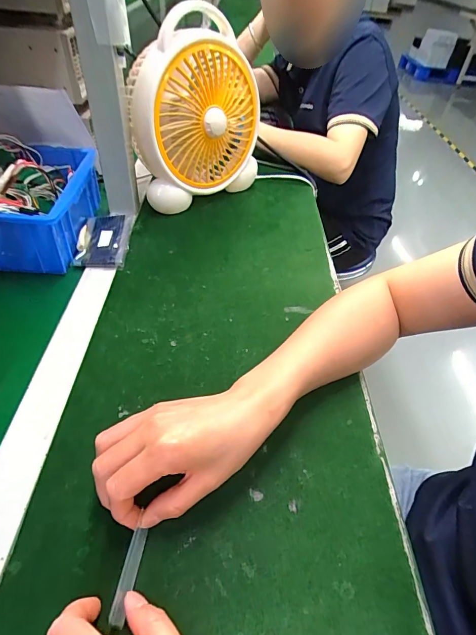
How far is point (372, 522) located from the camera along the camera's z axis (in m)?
0.293

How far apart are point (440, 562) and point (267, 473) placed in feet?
0.544

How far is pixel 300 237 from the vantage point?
23.17 inches

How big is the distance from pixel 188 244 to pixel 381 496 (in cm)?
40.8

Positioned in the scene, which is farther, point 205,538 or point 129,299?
point 129,299

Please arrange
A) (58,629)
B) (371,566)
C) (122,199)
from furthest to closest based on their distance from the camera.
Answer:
1. (122,199)
2. (371,566)
3. (58,629)

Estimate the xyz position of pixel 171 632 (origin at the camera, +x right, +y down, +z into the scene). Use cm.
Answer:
(-4.0, 18.7, 21.8)

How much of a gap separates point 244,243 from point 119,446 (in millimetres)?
372

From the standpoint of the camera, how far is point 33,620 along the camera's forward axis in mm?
238

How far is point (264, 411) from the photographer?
29.5 cm

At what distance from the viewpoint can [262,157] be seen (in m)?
0.710

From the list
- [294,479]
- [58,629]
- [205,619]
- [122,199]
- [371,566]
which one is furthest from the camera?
[122,199]

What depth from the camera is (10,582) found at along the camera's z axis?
10.00 inches

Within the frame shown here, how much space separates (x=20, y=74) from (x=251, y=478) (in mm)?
733

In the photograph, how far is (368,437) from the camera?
34.7 centimetres

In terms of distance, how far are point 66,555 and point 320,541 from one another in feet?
0.616

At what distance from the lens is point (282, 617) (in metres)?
0.247

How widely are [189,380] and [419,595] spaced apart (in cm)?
25.7

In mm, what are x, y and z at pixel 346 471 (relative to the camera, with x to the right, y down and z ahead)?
(95, 135, 323)

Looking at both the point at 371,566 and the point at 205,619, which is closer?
the point at 205,619

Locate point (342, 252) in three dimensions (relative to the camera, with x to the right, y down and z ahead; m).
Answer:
(0.290, -0.182, 1.054)

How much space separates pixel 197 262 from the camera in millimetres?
531

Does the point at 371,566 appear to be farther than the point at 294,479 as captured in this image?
No
